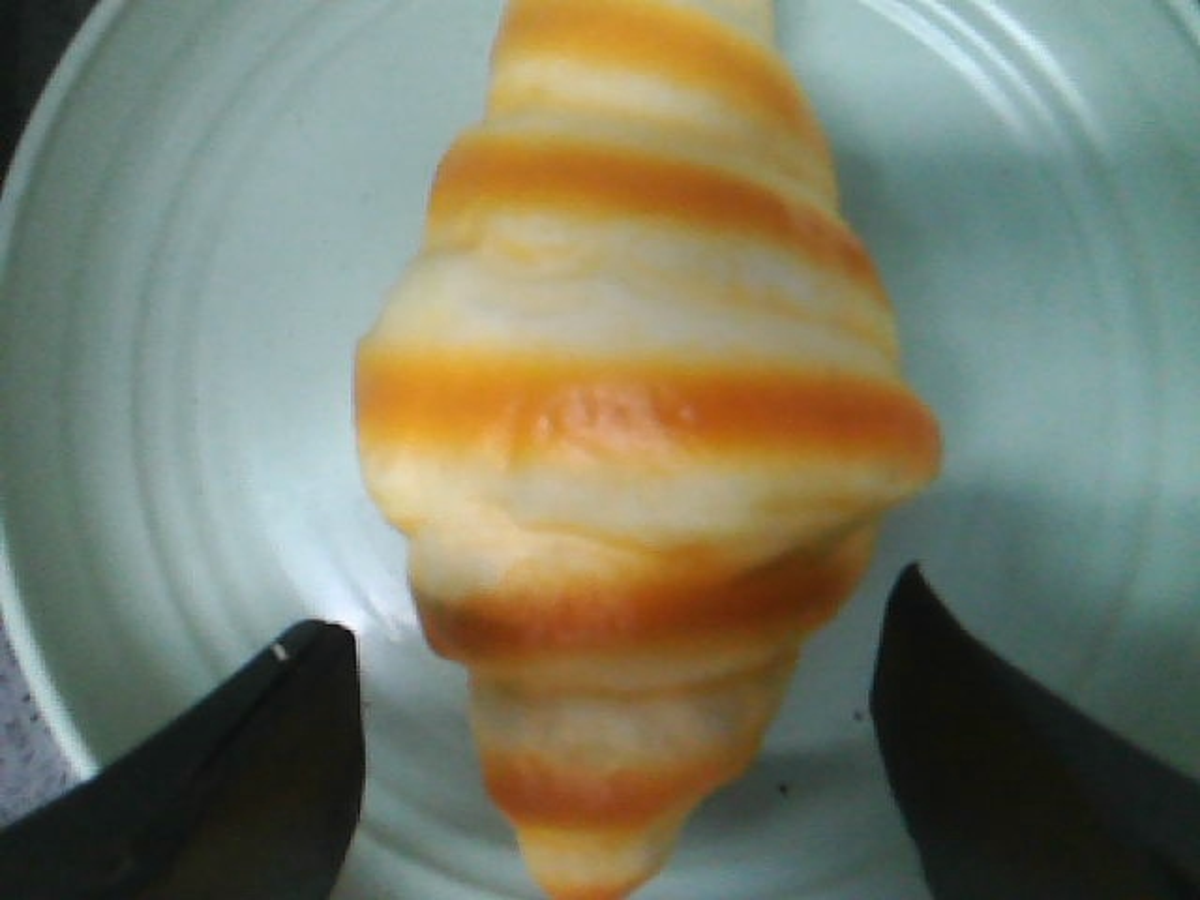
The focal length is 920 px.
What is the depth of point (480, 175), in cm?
11.6
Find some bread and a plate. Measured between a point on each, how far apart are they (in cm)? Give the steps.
Bread: at (644, 430), depth ≈ 10.1 cm
Plate: at (214, 201), depth ≈ 15.5 cm
Offset in the image plane ≈ 7.8 cm
Depth offset = 15.5 - 10.1 = 5.4 cm
Distance = sqrt(offset in the image plane^2 + depth offset^2) = sqrt(7.8^2 + 5.4^2) = 9.5 cm
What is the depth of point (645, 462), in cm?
10.1
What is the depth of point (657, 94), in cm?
11.8
